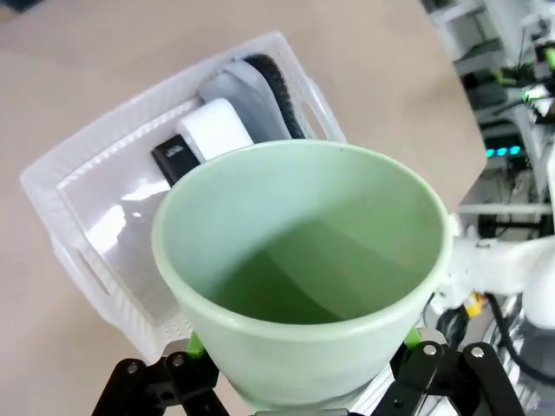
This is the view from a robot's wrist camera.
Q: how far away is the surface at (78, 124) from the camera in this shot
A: Looks like 27.8 centimeters.
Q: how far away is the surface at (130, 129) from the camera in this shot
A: Looks like 29.7 centimeters.
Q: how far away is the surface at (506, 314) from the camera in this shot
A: Looks like 80.8 centimeters.
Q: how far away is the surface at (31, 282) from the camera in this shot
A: Looks like 25.6 centimeters.
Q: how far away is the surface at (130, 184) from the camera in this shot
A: Looks like 30.7 centimeters.
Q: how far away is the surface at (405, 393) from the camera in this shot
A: Looks like 8.2 centimeters.
